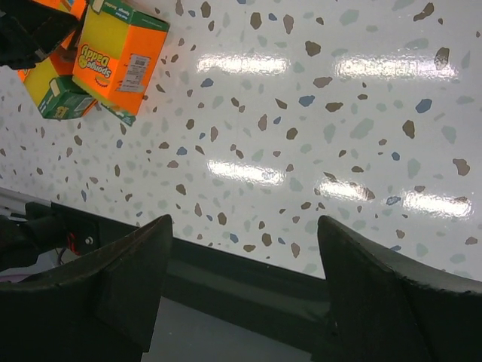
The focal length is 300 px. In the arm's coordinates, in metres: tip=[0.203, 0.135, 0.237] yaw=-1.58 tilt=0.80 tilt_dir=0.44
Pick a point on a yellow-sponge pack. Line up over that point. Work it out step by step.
Yellow-sponge pack: at (121, 43)
Where the gripper would land: (325, 170)
Offset right in the picture ≈ -0.231 m
Offset up in the picture ≈ 0.151 m
Picture right, in the arm's axes = (cos(yaw), sin(yaw)) = (cos(-1.58), sin(-1.58)) = (-0.009, -1.000)
Picture up, in the arm's axes = (-sin(yaw), cos(yaw)) = (1.000, -0.009)
Move = offset right * picture right + offset up * picture up = -0.231 * (-0.009, -1.000) + 0.151 * (1.000, -0.009) = (0.153, 0.230) m
Target = tip + move = (0.203, 0.135) + (0.153, 0.230) = (0.356, 0.365) m
Length of the move = sqrt(0.153^2 + 0.230^2) = 0.276 m
Already lined up (within 0.02 m)? 0.276 >= 0.02, so no
